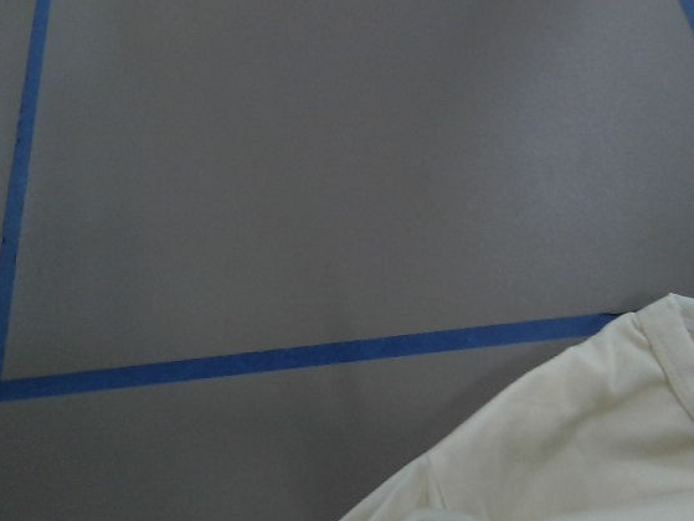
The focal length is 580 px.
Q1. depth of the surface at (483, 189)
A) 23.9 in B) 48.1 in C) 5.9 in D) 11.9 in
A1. D)

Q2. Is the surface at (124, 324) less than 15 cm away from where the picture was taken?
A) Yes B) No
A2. B)

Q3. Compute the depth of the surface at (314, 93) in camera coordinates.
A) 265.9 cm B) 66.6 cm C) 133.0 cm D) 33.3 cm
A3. D)

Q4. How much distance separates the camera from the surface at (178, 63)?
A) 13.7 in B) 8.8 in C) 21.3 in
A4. A)

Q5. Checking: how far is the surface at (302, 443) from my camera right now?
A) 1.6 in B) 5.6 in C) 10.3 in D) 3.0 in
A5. C)

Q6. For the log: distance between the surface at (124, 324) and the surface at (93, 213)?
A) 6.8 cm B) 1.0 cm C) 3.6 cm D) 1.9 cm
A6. A)

